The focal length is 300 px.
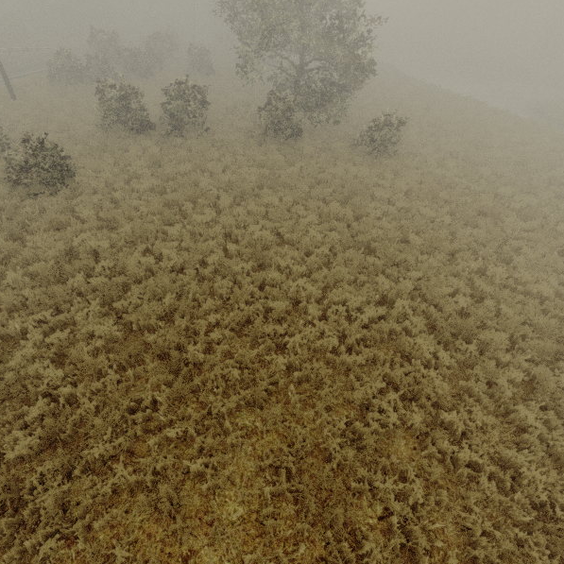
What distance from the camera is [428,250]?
35.7ft

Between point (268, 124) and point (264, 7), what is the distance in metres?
5.01

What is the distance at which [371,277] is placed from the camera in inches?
379

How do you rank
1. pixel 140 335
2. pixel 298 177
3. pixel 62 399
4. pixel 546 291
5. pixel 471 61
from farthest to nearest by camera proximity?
pixel 471 61
pixel 298 177
pixel 546 291
pixel 140 335
pixel 62 399

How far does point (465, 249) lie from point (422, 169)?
7.45 metres

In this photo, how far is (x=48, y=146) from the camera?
10861 mm

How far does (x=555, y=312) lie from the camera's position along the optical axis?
890 cm

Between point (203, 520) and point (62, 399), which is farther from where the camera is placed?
point (62, 399)

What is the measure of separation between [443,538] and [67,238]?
11.9 m

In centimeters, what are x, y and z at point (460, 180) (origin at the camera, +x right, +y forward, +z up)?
(901, 1534, 512)

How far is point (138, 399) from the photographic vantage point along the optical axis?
643cm

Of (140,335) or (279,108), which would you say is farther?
(279,108)

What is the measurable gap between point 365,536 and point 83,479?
15.8 feet

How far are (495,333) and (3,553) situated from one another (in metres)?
10.7

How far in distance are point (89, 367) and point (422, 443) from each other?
23.7 ft

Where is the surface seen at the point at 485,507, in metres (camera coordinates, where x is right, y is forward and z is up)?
(3.61, 5.56, -4.01)

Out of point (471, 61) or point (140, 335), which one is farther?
point (471, 61)

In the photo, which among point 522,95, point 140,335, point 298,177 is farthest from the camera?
point 522,95

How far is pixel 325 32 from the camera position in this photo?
15.8 meters

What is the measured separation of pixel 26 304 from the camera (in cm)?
800
